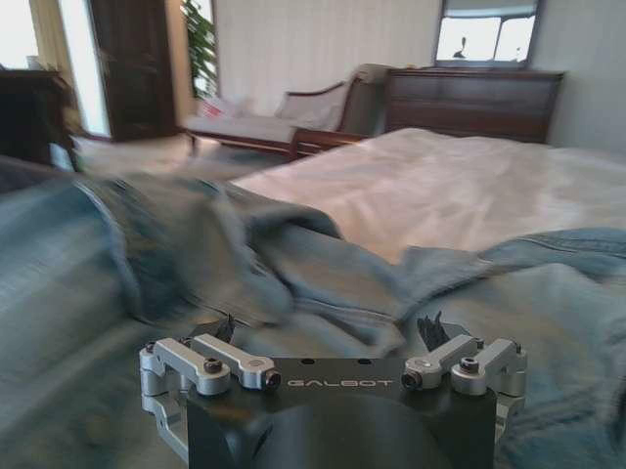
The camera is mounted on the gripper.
Prompt: please estimate depth for the spot at <420, 190>
Reply in plain English.
Response: In this image, the depth of the spot at <420, 190> is roughly 2.4 feet.

Prompt: 11 feet: is the spot at <532, 132> farther than that from the camera?
Response: No

Prompt: I need to know: is the spot at <531, 275> over 2 feet from the camera?
Response: No

Prompt: What's the additional depth of the spot at <18, 138> compared with the spot at <248, 234>? Reply in plain English.
Response: The range offset of the spot at <18, 138> beyond the spot at <248, 234> is 6.3 feet.

Prompt: which one is more distant the spot at <407, 42> or the spot at <61, 63>
Reply in plain English.
Response: When the spot at <407, 42> and the spot at <61, 63> are compared by camera distance, the farther is the spot at <61, 63>.

Prompt: How distant is the spot at <531, 275> from the spot at <420, 190>? Reply in plain English.
Response: Measured in 3D, the distance from the spot at <420, 190> to the spot at <531, 275> is 1.6 feet.

